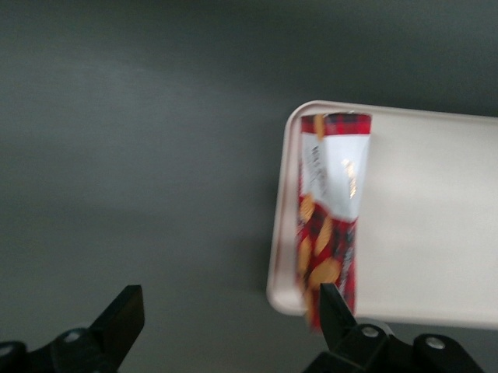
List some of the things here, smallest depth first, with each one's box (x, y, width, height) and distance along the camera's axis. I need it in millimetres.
1. red snack packet: [297, 113, 74, 217], 251 mm
2. white plastic tray: [267, 101, 231, 227], 389 mm

